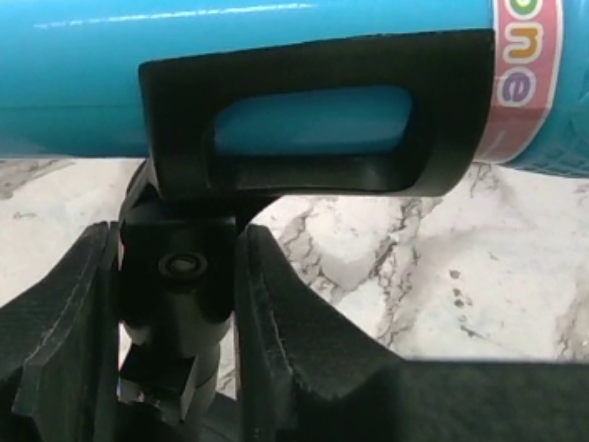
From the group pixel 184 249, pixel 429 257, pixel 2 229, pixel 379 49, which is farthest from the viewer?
pixel 429 257

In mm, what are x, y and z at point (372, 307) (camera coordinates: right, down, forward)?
(39, 44, 348)

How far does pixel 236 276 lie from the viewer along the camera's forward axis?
0.123 metres

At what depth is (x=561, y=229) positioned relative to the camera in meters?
0.407

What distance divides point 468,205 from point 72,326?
35.0cm

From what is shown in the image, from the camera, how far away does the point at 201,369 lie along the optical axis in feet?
0.463

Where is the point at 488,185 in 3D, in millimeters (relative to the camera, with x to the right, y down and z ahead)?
(119, -23, 423)

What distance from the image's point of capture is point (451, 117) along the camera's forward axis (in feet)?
0.287

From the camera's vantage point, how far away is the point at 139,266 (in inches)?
4.67

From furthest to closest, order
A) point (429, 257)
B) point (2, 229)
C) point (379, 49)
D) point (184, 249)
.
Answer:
point (429, 257) > point (2, 229) > point (184, 249) > point (379, 49)

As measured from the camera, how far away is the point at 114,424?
0.410 feet

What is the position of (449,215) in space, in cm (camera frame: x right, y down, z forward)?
(9.0, -0.4, 40.0)

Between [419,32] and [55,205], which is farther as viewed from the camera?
[55,205]

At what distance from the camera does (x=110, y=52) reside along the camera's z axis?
0.079m

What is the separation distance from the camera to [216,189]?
94mm

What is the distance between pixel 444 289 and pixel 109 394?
0.275 metres

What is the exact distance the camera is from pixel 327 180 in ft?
0.310

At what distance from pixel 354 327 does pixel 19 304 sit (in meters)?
0.048

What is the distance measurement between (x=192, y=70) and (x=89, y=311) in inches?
1.53

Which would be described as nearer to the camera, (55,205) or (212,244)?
(212,244)

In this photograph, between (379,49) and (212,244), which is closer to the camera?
(379,49)

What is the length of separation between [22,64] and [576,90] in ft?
0.235
